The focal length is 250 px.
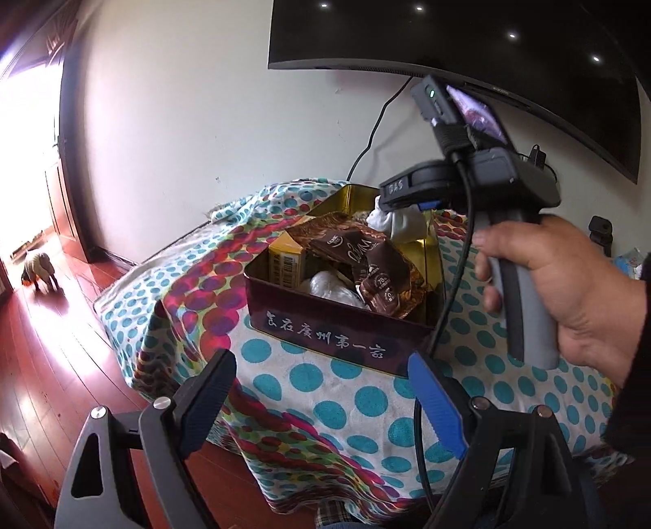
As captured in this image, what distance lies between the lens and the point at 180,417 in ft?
0.201

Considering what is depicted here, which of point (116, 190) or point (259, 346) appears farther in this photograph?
point (116, 190)

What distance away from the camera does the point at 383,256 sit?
20.1 centimetres

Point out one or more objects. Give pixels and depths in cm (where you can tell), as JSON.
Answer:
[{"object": "yellow carton", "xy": [284, 265], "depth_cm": 21.6}, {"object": "dark red tin box", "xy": [325, 330], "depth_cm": 17.5}, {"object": "small dog", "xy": [39, 268]}, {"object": "sock", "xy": [401, 221]}, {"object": "brown snack bag", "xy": [366, 252], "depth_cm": 20.6}, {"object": "TV", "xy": [447, 36]}]

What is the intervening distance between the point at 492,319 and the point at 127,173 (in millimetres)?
1352

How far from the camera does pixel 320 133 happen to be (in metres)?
0.527

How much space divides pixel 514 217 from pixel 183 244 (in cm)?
71.6

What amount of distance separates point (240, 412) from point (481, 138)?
28.5 cm

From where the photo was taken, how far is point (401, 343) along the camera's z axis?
0.158 m

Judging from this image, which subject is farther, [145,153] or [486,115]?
[145,153]

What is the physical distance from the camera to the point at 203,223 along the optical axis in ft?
2.622

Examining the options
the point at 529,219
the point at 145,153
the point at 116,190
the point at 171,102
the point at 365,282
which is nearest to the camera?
the point at 529,219

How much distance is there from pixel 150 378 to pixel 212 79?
30.54 inches

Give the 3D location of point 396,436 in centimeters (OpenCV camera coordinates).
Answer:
(5.1, 10.6, 14.0)

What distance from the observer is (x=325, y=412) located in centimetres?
15.5

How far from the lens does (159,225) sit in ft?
2.960

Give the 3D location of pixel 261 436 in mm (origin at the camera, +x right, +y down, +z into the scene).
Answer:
(-60, 155, 210)

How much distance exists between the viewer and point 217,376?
88 millimetres
